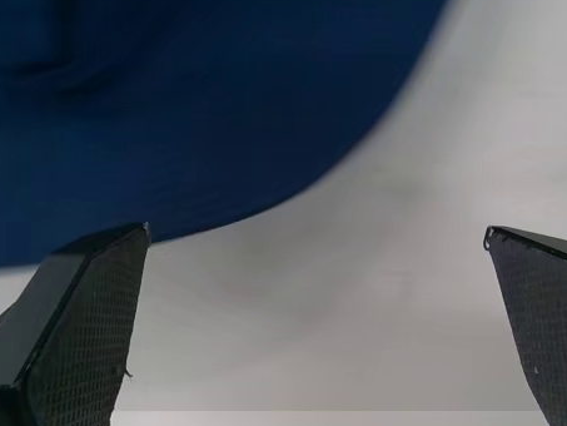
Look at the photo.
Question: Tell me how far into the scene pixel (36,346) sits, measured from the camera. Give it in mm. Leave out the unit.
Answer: 60

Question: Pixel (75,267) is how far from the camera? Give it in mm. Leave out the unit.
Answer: 72

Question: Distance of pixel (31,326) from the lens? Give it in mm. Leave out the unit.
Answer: 63

